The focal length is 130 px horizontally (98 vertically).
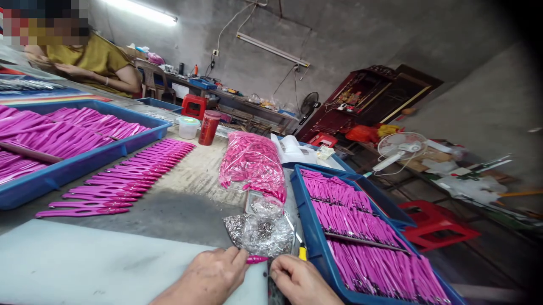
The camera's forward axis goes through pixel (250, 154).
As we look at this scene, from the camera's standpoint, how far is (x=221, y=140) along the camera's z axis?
67.6cm

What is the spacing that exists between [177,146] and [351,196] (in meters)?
0.65

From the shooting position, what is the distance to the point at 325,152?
0.85 m

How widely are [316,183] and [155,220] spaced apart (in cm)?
48.2

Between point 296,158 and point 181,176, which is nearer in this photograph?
point 181,176

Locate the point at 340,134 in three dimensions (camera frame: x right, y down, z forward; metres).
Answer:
(2.063, -0.594, 3.017)

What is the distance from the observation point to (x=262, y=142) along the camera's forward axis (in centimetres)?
55.8

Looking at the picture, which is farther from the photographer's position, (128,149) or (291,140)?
(291,140)

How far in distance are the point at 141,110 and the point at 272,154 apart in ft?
2.47

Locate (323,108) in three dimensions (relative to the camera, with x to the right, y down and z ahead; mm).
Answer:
(1296, -1059, 2325)

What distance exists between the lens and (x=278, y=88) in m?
2.38

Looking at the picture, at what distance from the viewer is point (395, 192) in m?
2.12

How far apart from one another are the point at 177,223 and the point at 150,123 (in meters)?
0.49

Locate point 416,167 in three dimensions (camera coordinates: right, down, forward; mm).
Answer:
(2059, 221, 1624)

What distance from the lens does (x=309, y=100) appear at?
2.18m

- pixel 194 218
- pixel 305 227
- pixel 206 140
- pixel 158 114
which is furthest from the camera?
pixel 158 114

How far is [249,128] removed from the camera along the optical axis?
2.29 meters

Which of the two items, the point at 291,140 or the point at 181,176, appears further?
the point at 291,140

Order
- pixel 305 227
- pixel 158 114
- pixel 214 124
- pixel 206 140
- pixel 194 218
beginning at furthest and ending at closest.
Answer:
1. pixel 158 114
2. pixel 206 140
3. pixel 214 124
4. pixel 305 227
5. pixel 194 218

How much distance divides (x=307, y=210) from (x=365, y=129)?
97.50 inches

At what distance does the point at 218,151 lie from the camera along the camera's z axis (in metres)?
0.58

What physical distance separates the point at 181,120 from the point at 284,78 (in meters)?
2.46

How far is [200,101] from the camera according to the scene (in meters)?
1.85
